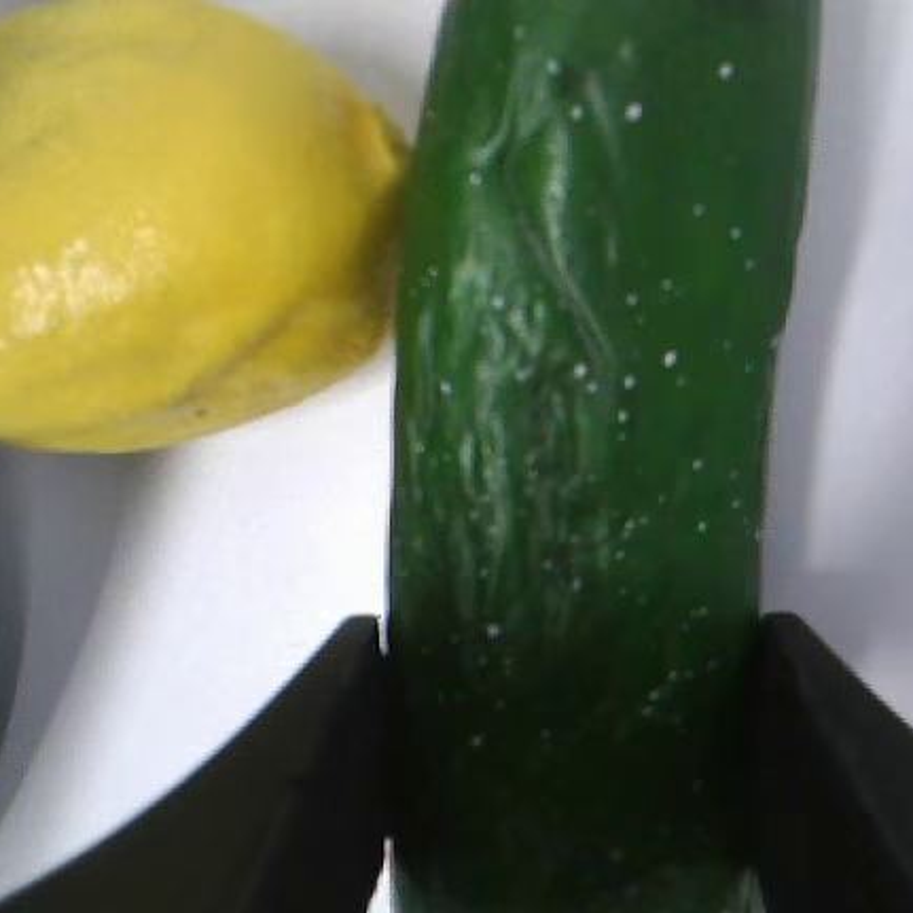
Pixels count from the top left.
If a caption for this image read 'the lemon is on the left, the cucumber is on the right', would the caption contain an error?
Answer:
no
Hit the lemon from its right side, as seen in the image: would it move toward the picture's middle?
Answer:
no
